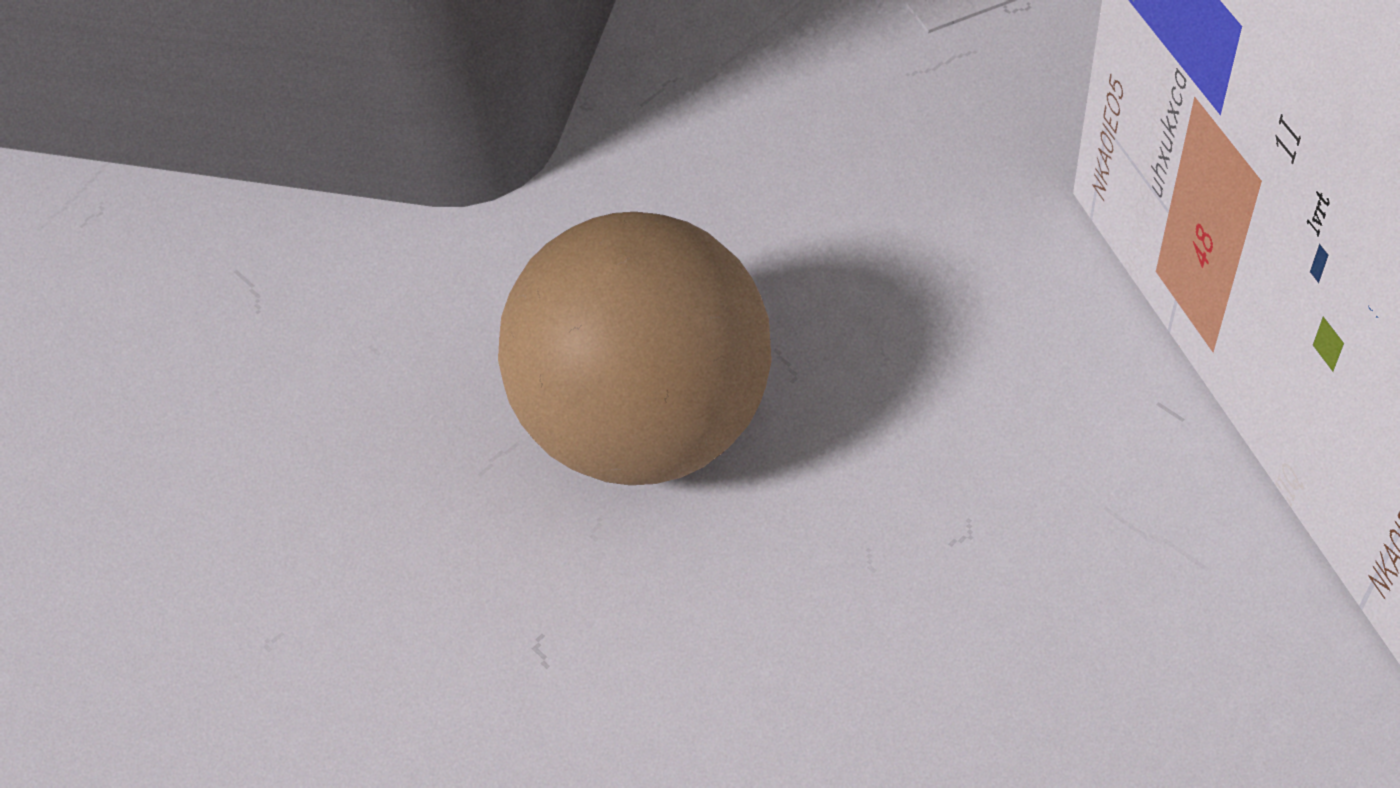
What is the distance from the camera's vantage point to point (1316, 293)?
0.761ft

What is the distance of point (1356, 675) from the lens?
0.801 ft

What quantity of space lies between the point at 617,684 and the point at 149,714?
7.2 cm

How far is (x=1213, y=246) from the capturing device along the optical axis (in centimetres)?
25.7

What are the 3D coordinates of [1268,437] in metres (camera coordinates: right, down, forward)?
(0.088, 0.007, 0.260)

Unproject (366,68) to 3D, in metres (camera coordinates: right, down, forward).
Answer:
(-0.057, -0.056, 0.286)

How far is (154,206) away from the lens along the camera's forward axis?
319 millimetres

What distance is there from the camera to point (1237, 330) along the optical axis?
0.847ft

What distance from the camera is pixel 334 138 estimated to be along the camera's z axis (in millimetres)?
304

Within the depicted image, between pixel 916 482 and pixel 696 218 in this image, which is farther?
pixel 696 218

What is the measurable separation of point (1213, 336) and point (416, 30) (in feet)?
0.457

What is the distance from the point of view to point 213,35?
0.289 m

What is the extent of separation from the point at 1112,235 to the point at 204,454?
0.161 metres

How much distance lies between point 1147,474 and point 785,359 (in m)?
0.063

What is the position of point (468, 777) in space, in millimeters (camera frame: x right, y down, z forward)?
(-34, 56, 246)

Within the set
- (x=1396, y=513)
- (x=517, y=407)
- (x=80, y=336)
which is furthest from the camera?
(x=80, y=336)

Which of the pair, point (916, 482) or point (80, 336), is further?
point (80, 336)

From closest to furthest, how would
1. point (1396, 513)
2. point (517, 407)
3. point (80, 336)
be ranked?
point (1396, 513) < point (517, 407) < point (80, 336)

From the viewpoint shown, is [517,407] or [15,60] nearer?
[517,407]

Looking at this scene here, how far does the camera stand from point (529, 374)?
0.248 metres

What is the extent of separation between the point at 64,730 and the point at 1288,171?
0.197m

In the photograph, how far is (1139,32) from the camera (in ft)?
0.843

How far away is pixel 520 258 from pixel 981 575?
0.103 metres
